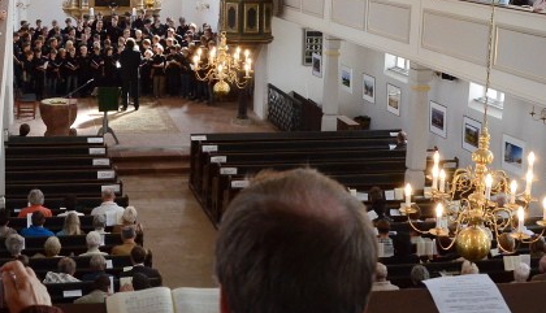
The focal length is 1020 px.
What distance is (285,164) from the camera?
17134 mm

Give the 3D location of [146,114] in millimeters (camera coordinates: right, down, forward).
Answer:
(-3119, -1020, 24977)

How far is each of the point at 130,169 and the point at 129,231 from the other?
965 centimetres

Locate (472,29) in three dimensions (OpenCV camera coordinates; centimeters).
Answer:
(278, -179, 1452)

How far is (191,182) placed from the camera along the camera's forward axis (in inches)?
744

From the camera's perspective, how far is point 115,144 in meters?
21.2

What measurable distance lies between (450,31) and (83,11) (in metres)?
17.0

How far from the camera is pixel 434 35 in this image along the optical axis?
15.7 meters

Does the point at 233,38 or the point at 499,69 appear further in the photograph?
the point at 233,38

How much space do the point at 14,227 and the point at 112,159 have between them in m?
8.71

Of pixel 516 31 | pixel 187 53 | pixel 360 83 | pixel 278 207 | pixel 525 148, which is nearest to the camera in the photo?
pixel 278 207

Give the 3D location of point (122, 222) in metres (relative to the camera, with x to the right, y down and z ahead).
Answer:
(-1.73, 0.76, 11.70)

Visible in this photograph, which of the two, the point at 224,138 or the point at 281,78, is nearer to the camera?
the point at 224,138

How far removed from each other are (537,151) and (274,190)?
14905mm

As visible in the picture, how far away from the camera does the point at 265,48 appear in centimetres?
2553

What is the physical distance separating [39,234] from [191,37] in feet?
58.0

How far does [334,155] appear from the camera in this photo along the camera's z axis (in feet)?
56.1

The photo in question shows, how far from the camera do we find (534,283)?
347cm

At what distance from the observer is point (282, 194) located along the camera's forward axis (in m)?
1.59

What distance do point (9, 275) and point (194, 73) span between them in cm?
2385

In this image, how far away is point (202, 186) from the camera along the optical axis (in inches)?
708

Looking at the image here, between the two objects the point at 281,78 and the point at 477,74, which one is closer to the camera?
the point at 477,74

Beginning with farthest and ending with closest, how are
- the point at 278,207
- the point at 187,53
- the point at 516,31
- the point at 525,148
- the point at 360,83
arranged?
the point at 187,53 > the point at 360,83 > the point at 525,148 > the point at 516,31 > the point at 278,207
